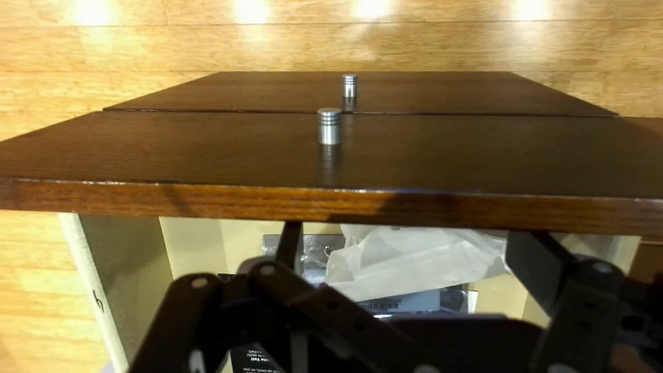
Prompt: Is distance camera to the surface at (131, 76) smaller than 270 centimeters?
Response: yes

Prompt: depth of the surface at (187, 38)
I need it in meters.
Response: about 1.19 meters

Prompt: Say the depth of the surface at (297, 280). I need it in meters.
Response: about 0.11 meters

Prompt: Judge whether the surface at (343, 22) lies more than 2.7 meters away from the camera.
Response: no

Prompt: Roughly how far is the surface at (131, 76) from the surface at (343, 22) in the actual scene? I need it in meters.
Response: about 0.72 meters

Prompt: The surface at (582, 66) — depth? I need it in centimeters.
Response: about 111 centimeters

